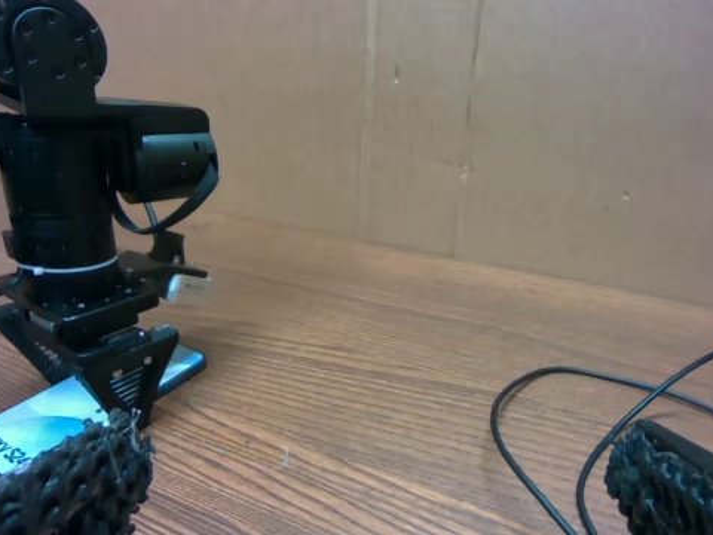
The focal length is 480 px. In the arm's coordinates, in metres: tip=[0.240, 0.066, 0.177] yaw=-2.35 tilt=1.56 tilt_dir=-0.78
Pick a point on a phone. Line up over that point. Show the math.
Phone: at (27, 430)
Going straight down, the gripper lands: below the image
Gap right in the image ≈ -0.238 m
Gap up in the image ≈ 0.170 m
Image right, in the arm's axes = (cos(yaw), sin(yaw)) = (cos(-2.35), sin(-2.35)) = (-0.703, -0.711)
Image up, in the arm's axes = (-sin(yaw), cos(yaw)) = (0.711, -0.703)
Move = gap right · image right + gap up · image up = -0.238 · (-0.703, -0.711) + 0.170 · (0.711, -0.703) = (0.288, 0.050) m
New position = tip + move = (0.240, 0.066) + (0.288, 0.050) = (0.528, 0.116) m
Length of the move = √(0.288² + 0.050²) = 0.292 m
Lined up already (within 0.02 m)? 0.292 ≥ 0.02, so no
